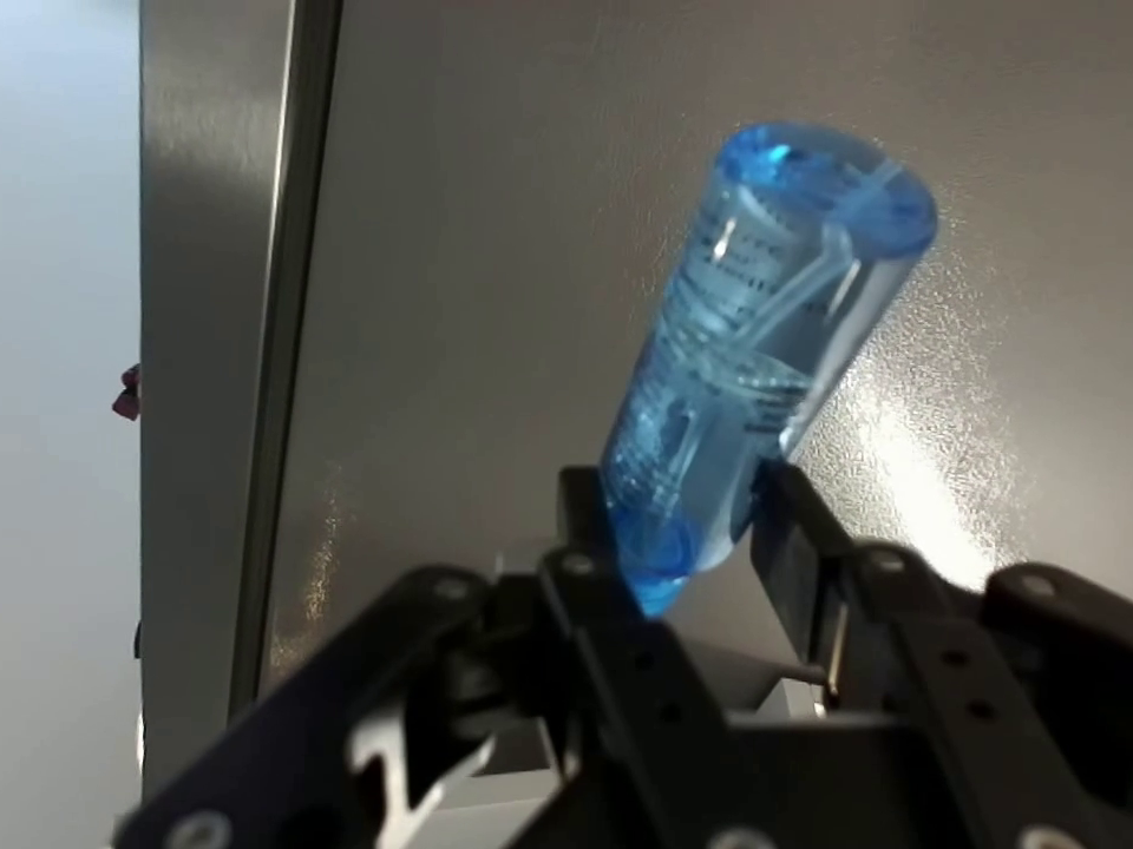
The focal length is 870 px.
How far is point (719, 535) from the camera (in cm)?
15.9
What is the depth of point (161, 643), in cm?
58.9
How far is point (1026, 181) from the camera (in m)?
0.40
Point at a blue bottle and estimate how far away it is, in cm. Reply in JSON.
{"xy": [760, 318], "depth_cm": 13.1}
